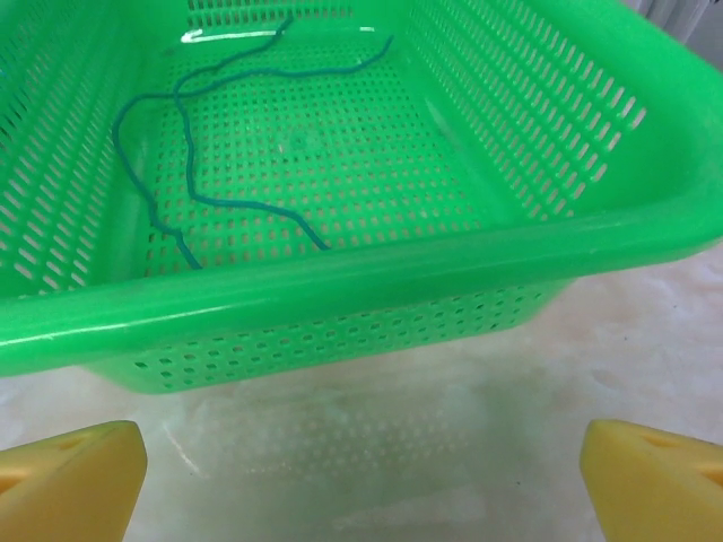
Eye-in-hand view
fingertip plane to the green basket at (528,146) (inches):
6.2
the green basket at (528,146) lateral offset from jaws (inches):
right by 3.3
